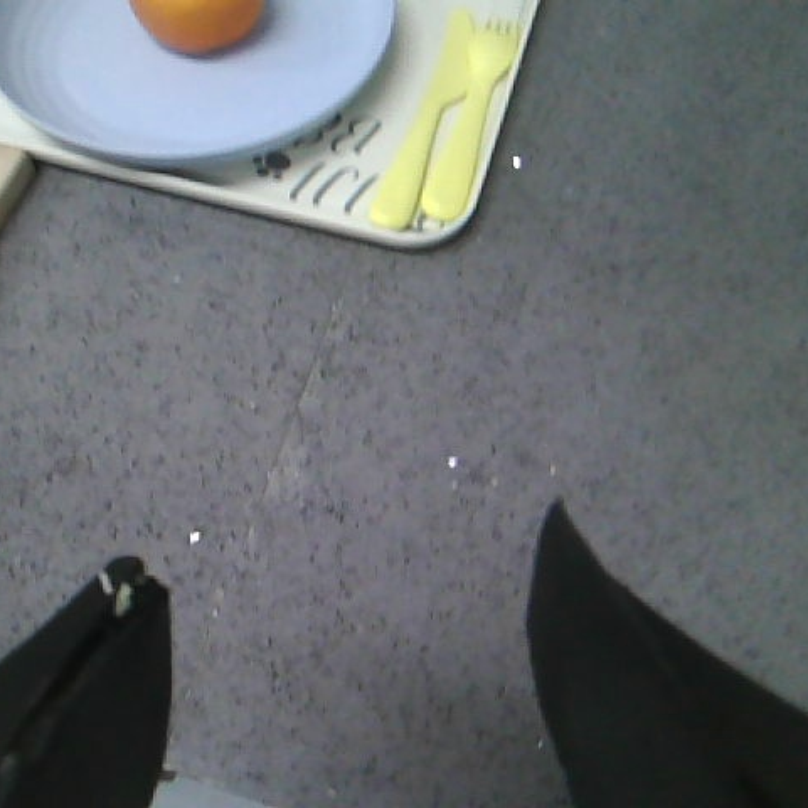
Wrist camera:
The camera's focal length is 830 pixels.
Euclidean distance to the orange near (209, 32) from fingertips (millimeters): 392
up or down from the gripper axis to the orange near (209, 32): up
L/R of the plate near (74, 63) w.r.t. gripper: left
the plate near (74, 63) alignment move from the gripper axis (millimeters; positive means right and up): (-148, 75)
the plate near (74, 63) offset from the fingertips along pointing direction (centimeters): 40.6
